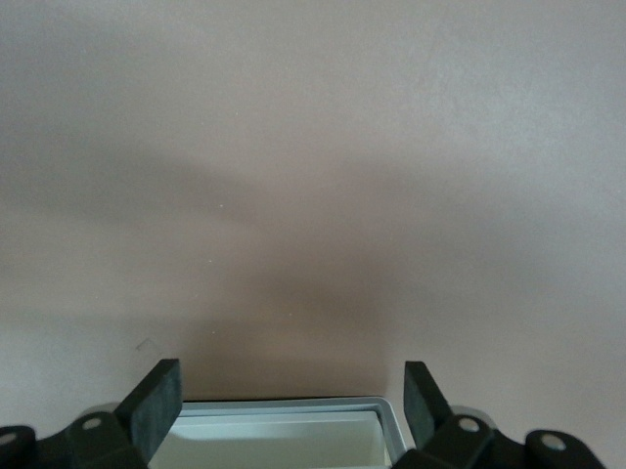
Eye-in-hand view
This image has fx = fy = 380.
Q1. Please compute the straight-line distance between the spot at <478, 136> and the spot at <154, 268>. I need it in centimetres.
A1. About 31.5 centimetres.

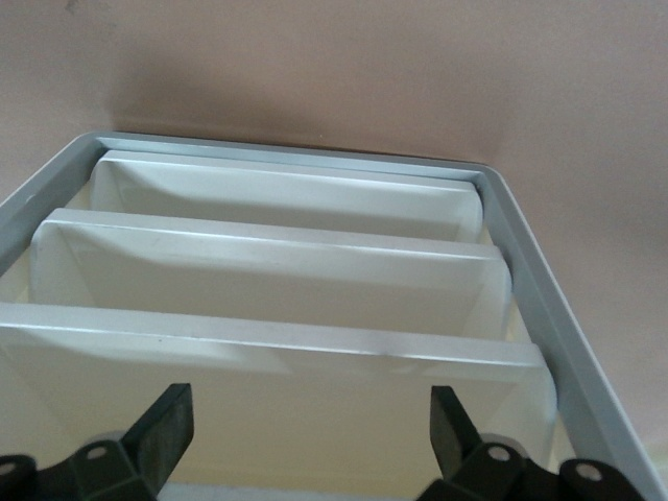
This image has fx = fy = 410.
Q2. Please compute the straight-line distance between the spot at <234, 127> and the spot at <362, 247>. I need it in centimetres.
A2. About 13.0 centimetres.

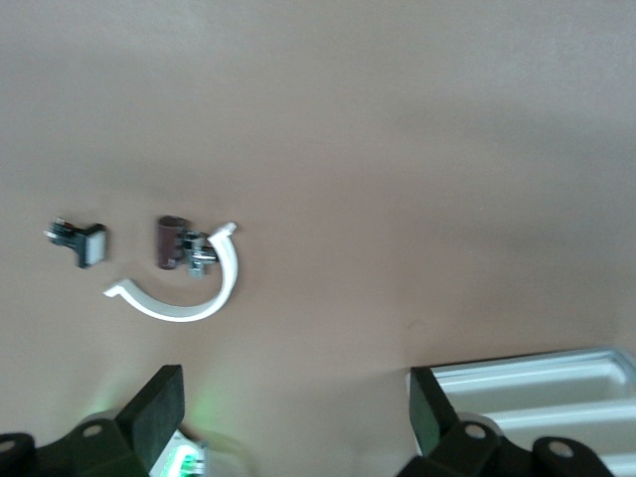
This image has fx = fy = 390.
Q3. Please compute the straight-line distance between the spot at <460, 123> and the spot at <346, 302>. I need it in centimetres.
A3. About 25.5 centimetres.

